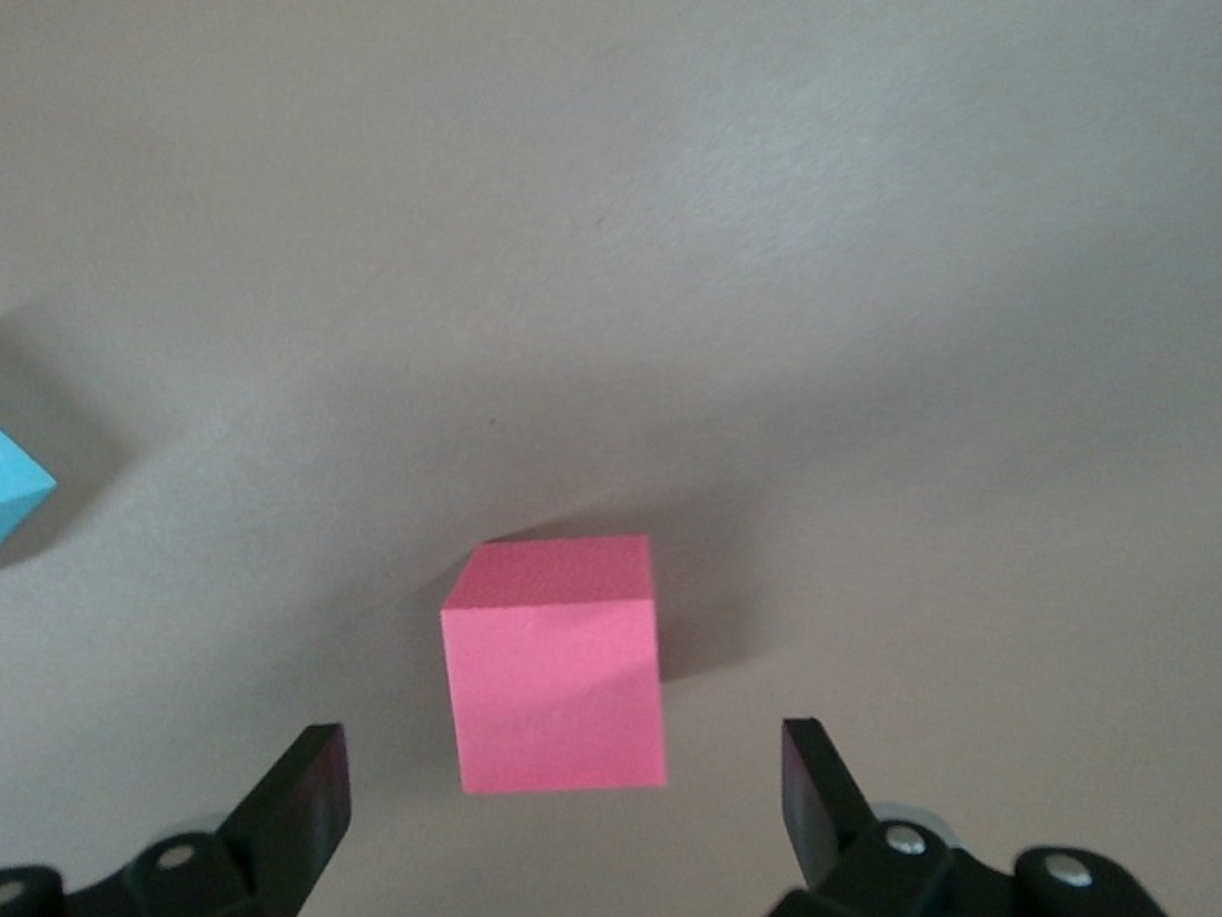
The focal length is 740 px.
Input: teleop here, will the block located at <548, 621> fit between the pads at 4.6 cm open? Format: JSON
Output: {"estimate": false}
